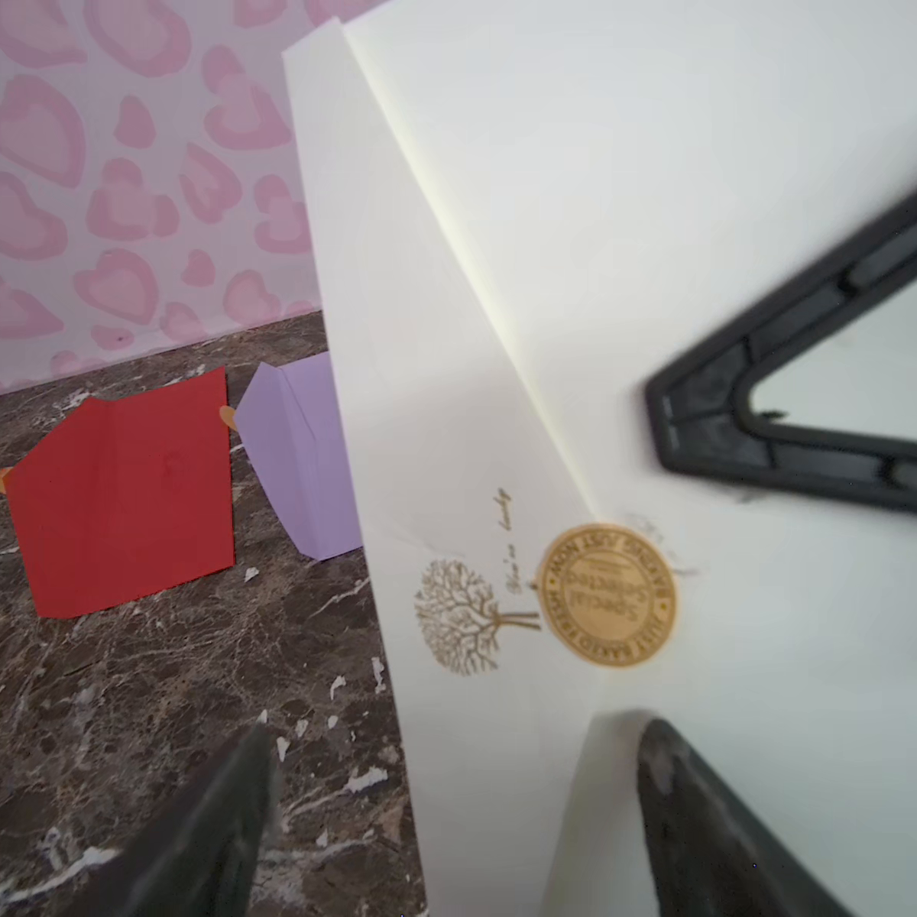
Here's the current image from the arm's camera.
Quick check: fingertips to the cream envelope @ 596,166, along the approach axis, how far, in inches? about 1.4 in
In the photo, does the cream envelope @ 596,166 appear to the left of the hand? no
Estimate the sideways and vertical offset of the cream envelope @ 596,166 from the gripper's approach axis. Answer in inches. right by 1.0 in, then up by 3.5 in
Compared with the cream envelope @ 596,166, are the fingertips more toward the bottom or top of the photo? bottom
